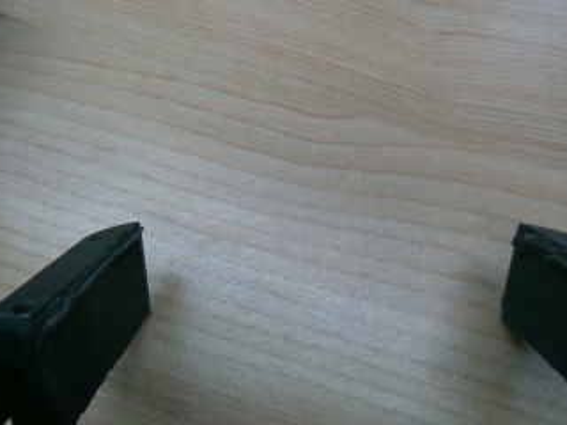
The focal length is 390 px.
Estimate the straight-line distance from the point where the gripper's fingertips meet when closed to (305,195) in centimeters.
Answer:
1.2

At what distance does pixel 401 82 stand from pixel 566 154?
5.6cm

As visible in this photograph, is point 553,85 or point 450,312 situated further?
point 553,85

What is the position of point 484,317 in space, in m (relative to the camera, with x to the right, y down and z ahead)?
(0.051, 0.027, 0.097)

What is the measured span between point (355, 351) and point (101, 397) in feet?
0.201

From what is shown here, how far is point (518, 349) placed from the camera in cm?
9.3

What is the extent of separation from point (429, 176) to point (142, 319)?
0.291ft

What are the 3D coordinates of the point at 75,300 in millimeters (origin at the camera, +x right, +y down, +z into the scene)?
(-33, 14, 61)

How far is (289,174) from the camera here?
11.5cm

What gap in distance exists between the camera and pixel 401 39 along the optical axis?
13.8 cm

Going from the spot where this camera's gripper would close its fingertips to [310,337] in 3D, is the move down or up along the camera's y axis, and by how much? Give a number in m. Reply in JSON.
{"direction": "down", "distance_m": 0.025}

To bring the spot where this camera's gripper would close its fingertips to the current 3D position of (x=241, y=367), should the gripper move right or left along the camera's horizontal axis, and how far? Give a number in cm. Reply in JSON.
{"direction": "left", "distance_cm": 2.1}

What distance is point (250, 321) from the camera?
0.098 meters

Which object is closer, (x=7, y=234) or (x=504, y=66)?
(x=7, y=234)

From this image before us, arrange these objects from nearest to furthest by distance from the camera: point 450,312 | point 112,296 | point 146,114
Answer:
point 112,296, point 450,312, point 146,114

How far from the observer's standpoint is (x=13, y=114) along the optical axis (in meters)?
0.127

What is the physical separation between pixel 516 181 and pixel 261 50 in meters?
0.094

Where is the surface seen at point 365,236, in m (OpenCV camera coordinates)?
(0.023, 0.007, 0.107)

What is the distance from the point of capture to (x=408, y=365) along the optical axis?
0.092 m

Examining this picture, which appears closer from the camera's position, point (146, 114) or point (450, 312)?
point (450, 312)

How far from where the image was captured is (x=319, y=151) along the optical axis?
4.67 inches

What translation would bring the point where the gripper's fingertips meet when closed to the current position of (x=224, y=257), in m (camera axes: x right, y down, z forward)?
(-0.027, 0.006, -0.007)

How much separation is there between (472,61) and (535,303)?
0.094 m

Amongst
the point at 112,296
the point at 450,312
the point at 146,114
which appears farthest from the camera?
the point at 146,114

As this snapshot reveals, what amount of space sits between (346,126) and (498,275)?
0.061 metres

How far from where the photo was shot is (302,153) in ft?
0.388

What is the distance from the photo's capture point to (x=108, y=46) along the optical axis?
0.457 feet
